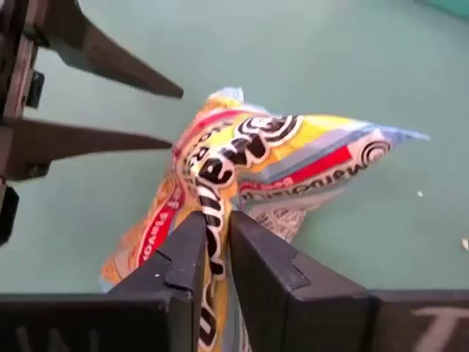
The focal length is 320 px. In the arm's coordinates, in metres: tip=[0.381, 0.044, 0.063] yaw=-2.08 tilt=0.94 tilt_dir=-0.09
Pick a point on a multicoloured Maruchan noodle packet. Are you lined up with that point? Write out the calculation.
Multicoloured Maruchan noodle packet: pixel (263, 162)
Where the gripper would land if it went straight down: (224, 231)
Offset right in the picture ≈ 0.017 m
Offset up in the picture ≈ 0.021 m
Picture right, in the arm's axes = (cos(yaw), sin(yaw)) = (cos(-2.08), sin(-2.08)) = (-0.487, -0.873)
Picture up, in the arm's axes = (-sin(yaw), cos(yaw)) = (0.873, -0.487)
Move = offset right × picture right + offset up × picture up = 0.017 × (-0.487, -0.873) + 0.021 × (0.873, -0.487) = (0.010, -0.025) m
New position = tip + move = (0.381, 0.044) + (0.010, -0.025) = (0.391, 0.019) m
Distance to move = √(0.010² + (-0.025)²) = 0.027 m
Lined up (within 0.02 m)? 0.027 ≥ 0.02, so no
